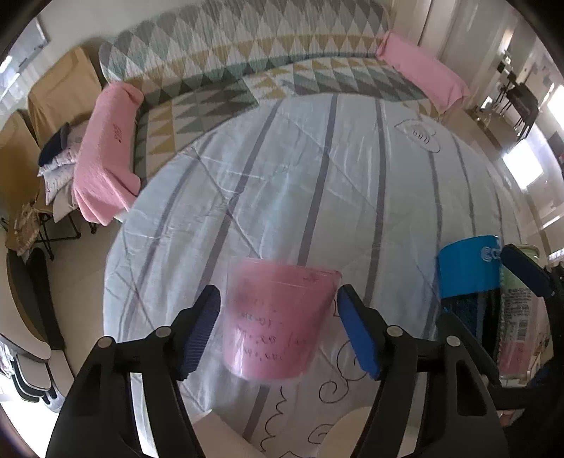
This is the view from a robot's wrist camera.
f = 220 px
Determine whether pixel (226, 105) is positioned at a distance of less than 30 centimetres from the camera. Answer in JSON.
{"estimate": false}

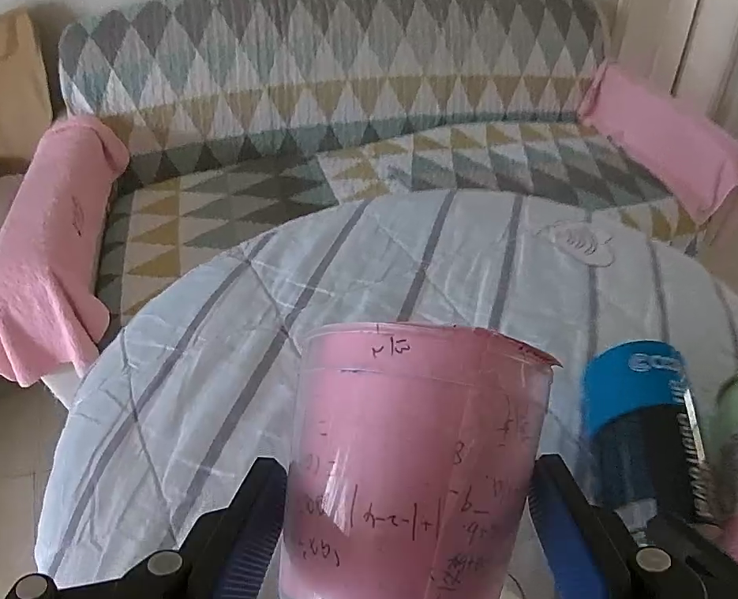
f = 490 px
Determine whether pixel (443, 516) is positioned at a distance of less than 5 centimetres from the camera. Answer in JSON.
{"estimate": false}

